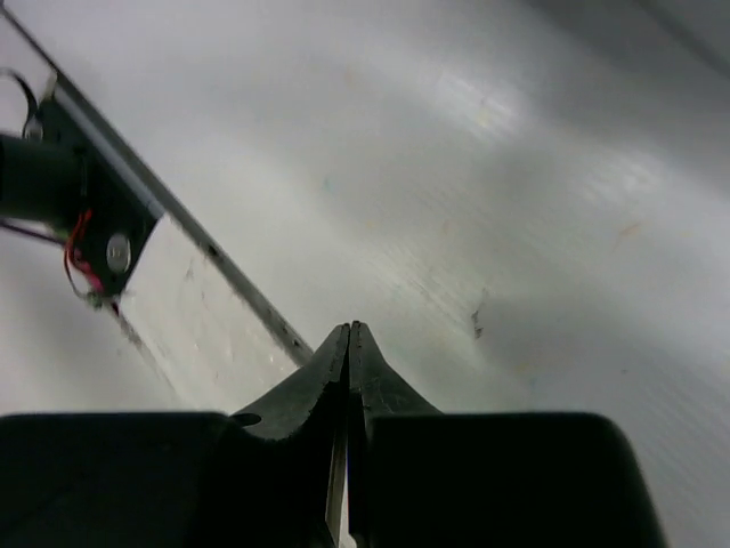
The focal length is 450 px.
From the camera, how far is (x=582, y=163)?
0.172 metres

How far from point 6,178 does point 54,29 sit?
17.0cm

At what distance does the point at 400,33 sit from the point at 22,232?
37.9cm

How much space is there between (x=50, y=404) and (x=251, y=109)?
1.038 feet

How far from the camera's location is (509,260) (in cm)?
18.6

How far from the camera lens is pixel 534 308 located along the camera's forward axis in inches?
7.10

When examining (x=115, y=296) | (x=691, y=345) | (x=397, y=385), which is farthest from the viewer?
(x=115, y=296)

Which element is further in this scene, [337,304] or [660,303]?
[337,304]

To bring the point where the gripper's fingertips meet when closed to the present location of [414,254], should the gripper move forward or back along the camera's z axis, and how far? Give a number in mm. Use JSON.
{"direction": "forward", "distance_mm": 59}

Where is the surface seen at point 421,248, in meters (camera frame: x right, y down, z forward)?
(0.025, -0.013, 0.206)

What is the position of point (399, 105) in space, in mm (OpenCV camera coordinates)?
(15, -81, 212)

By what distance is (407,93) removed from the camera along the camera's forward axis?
210 mm

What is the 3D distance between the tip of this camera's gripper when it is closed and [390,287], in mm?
68

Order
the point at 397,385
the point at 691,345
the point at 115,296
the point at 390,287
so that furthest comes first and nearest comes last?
the point at 115,296 > the point at 390,287 > the point at 691,345 > the point at 397,385

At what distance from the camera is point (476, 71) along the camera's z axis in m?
0.193

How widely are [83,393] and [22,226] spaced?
171mm

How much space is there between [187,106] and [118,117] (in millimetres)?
80

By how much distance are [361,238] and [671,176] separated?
0.424ft

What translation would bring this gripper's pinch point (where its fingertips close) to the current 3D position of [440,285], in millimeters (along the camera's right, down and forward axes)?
(38, -15, 52)

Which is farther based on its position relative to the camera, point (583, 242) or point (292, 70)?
point (292, 70)

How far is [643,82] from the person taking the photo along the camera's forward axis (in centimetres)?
16.1

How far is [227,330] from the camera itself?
0.269 m

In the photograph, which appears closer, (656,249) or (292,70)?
(656,249)

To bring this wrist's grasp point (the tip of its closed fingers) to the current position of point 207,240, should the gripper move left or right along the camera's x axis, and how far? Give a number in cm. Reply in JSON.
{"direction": "left", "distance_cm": 9.5}

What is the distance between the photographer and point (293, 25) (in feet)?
0.804

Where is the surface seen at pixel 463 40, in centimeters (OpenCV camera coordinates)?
(4.2, -10.4, 19.6)

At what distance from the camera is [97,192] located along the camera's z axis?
13.29 inches
